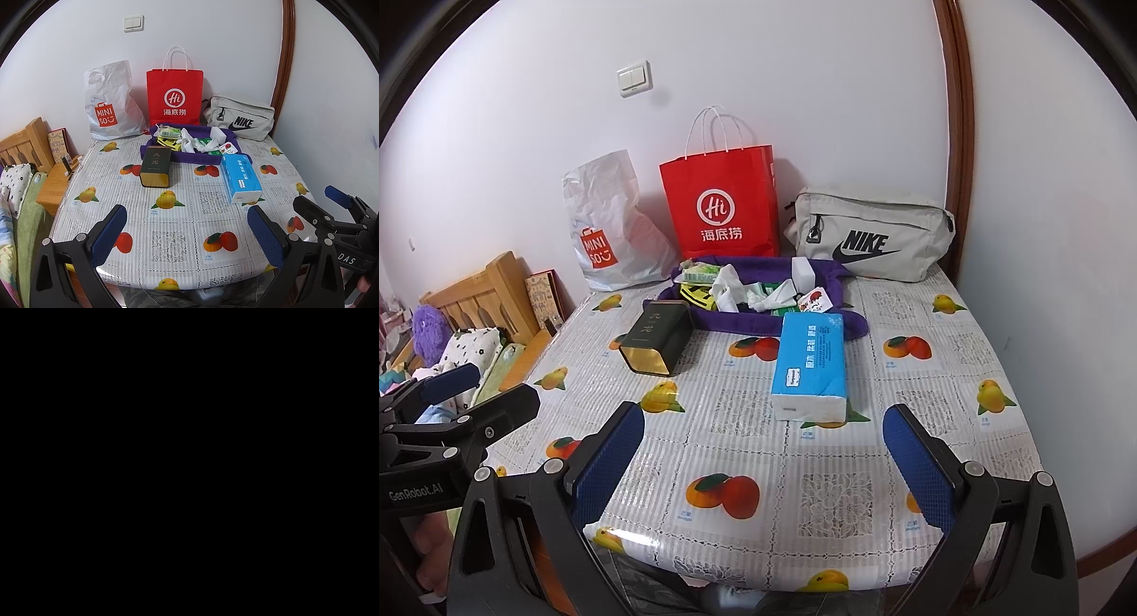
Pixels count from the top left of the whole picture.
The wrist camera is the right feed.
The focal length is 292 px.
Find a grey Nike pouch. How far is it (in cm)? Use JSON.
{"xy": [867, 238], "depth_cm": 55.6}
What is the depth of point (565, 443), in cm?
33.7
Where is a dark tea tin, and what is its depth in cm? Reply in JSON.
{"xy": [659, 340], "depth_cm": 41.1}
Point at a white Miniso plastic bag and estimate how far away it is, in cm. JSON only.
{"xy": [611, 228], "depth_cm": 54.0}
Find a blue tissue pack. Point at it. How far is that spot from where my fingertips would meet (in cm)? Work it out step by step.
Where the fingertips would meet: pixel (767, 402), depth ≈ 12.9 cm
Blue tissue pack: pixel (810, 365), depth ≈ 34.6 cm
Forward = object depth - fingertip depth = 34.6 - 12.9 = 21.7 cm
Right of the fingertips ≈ 5.5 cm
Down from the fingertips ≈ 1.5 cm
Distance = √(forward² + right² + down²) = √(21.7² + 5.5² + 1.5²) = 22.4 cm
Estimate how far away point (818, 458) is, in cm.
30.7
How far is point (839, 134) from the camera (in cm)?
57.9
